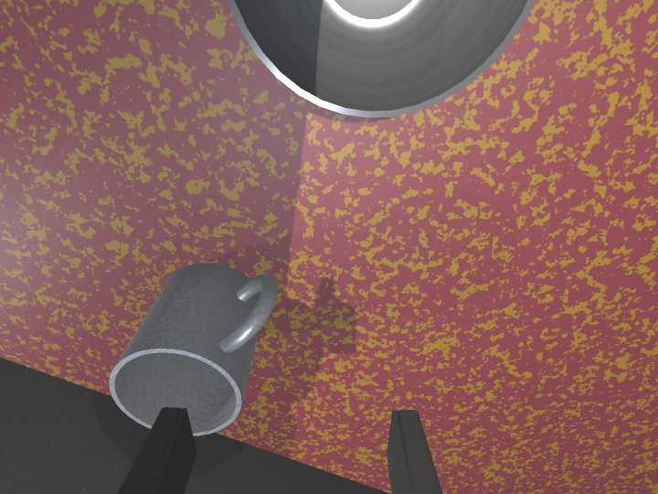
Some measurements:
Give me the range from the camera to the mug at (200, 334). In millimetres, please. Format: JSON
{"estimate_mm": 226}
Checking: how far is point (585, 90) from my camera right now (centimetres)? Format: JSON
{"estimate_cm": 22.3}
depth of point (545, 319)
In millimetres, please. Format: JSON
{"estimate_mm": 308}
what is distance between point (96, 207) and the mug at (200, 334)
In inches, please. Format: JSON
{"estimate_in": 4.6}
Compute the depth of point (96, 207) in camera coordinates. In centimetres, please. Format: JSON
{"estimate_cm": 26.3}
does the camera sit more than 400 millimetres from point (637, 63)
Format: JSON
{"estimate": false}
